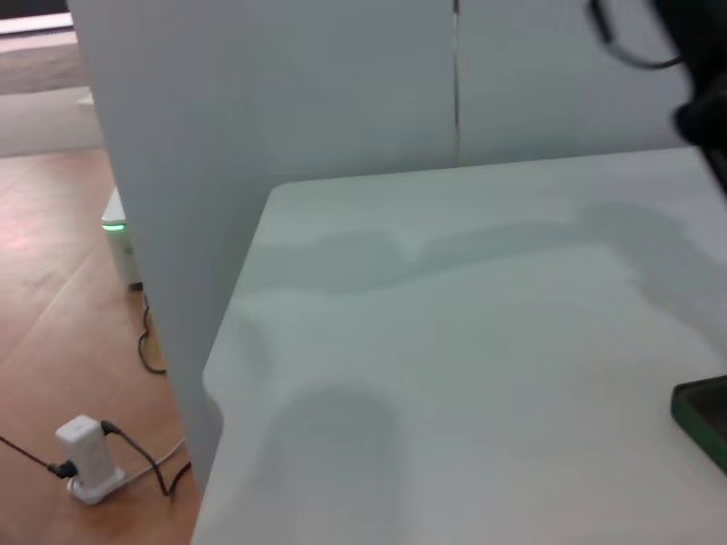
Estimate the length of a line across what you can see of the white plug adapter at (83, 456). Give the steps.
Real size ≈ 16.2 cm
Edges: (67, 423), (104, 496)
Size in the image = √((104 − 67)² + (496 − 423)²) = 82 px
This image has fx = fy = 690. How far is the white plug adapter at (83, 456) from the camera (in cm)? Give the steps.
Distance from the camera = focal length × real size / size in the image = 690 × 16.2 / 82 = 136.3 cm
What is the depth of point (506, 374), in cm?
42.9
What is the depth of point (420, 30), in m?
0.704
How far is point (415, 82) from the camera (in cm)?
73.0
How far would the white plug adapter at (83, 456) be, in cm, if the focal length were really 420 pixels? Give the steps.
Distance from the camera = focal length × real size / size in the image = 420 × 16.2 / 82 = 83.0 cm
